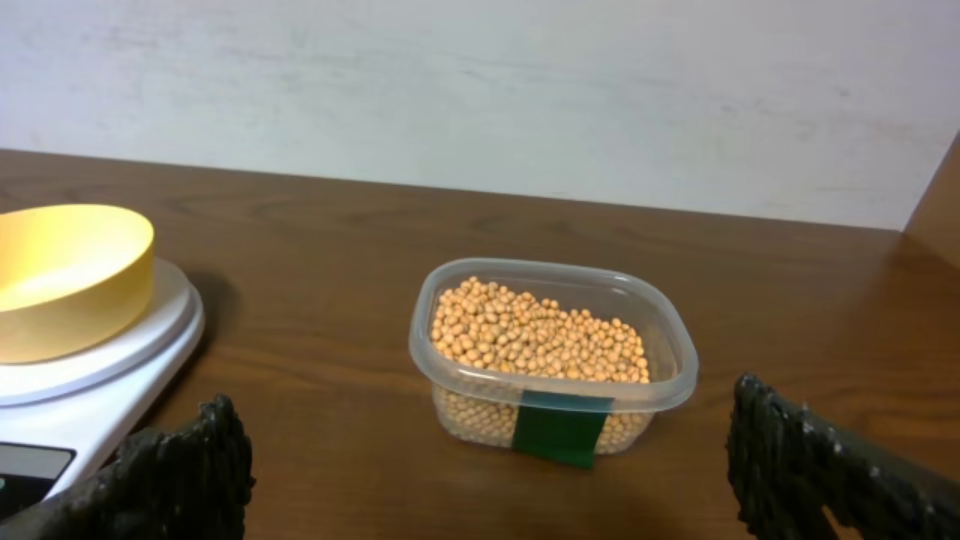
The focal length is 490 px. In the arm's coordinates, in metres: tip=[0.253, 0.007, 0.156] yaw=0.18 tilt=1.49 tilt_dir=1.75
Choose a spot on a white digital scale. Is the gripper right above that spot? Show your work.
White digital scale: pixel (78, 398)
Going straight down, the gripper lands: below the image
Offset right in the image ≈ -0.211 m
Offset up in the image ≈ 0.131 m
Image right, in the arm's axes = (cos(yaw), sin(yaw)) = (cos(0.18), sin(0.18)) = (0.984, 0.179)
Image up, in the arm's axes = (-sin(yaw), cos(yaw)) = (-0.179, 0.984)
Move = offset right × image right + offset up × image up = -0.211 × (0.984, 0.179) + 0.131 × (-0.179, 0.984) = (-0.231, 0.091) m
Goal = tip + move = (0.253, 0.007) + (-0.231, 0.091) = (0.022, 0.098) m
Distance to move = √((-0.231)² + 0.091²) = 0.248 m
Lined up (within 0.02 m)? 0.248 ≥ 0.02, so no
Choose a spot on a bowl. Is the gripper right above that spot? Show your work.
Bowl: pixel (482, 395)
Going straight down, the gripper lands: below the image
Offset right in the image ≈ 0.011 m
Offset up in the image ≈ 0.114 m
Image right, in the arm's axes = (cos(yaw), sin(yaw)) = (cos(0.18), sin(0.18)) = (0.984, 0.179)
Image up, in the arm's axes = (-sin(yaw), cos(yaw)) = (-0.179, 0.984)
Move = offset right × image right + offset up × image up = 0.011 × (0.984, 0.179) + 0.114 × (-0.179, 0.984) = (-0.010, 0.114) m
Goal = tip + move = (0.253, 0.007) + (-0.010, 0.114) = (0.243, 0.121) m
Distance to move = √((-0.010)² + 0.114²) = 0.114 m
Lined up (within 0.02 m)? 0.114 ≥ 0.02, so no
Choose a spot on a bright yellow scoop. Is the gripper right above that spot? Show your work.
Bright yellow scoop: pixel (75, 246)
Going straight down, the gripper lands: below the image
Offset right in the image ≈ -0.266 m
Offset up in the image ≈ 0.223 m
Image right, in the arm's axes = (cos(yaw), sin(yaw)) = (cos(0.18), sin(0.18)) = (0.984, 0.179)
Image up, in the arm's axes = (-sin(yaw), cos(yaw)) = (-0.179, 0.984)
Move = offset right × image right + offset up × image up = -0.266 × (0.984, 0.179) + 0.223 × (-0.179, 0.984) = (-0.302, 0.172) m
Goal = tip + move = (0.253, 0.007) + (-0.302, 0.172) = (-0.049, 0.179) m
Distance to move = √((-0.302)² + 0.172²) = 0.348 m
Lined up (within 0.02 m)? 0.348 ≥ 0.02, so no
